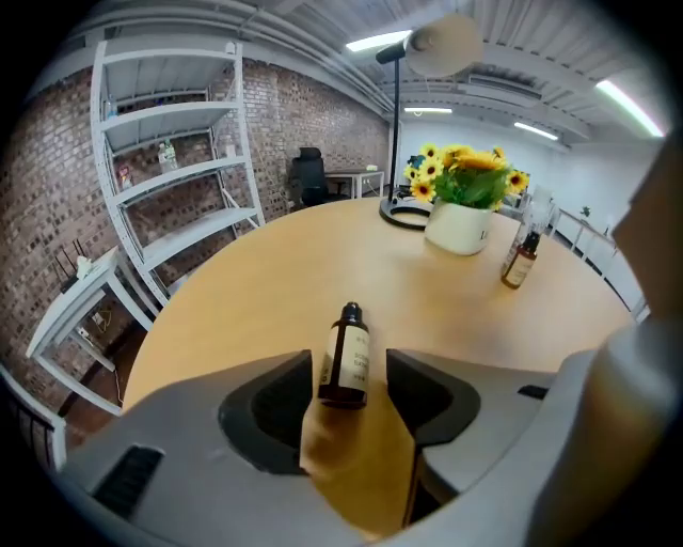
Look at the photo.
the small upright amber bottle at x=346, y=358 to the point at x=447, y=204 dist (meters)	0.26
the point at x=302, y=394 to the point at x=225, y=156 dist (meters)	2.09
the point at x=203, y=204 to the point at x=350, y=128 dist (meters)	3.21
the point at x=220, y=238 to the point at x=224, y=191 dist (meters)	0.50
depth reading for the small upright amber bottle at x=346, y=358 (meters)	0.09
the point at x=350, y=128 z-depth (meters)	2.81
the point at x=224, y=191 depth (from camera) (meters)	1.31
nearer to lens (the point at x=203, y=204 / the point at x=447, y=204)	point at x=447, y=204
